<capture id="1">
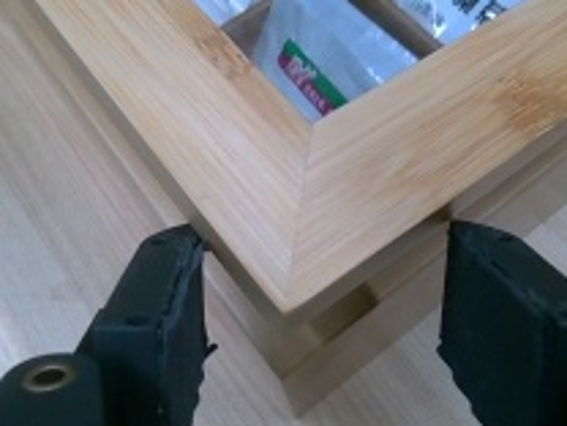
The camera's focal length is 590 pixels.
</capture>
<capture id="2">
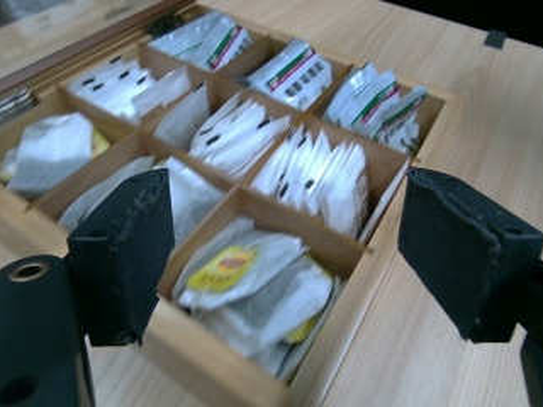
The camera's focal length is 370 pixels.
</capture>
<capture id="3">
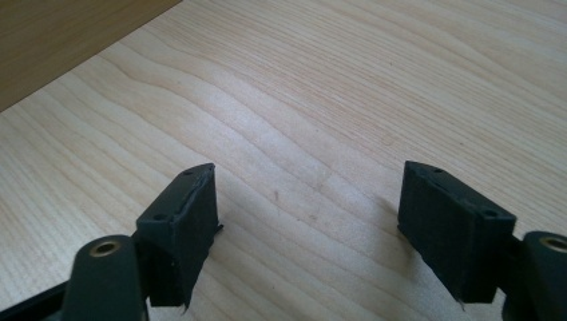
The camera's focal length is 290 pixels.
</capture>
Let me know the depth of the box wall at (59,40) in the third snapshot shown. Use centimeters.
about 13 cm

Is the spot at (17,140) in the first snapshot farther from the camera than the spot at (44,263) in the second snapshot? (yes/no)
yes

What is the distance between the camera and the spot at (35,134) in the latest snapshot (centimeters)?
about 12 cm

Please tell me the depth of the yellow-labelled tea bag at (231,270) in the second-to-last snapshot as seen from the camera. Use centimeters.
about 16 cm

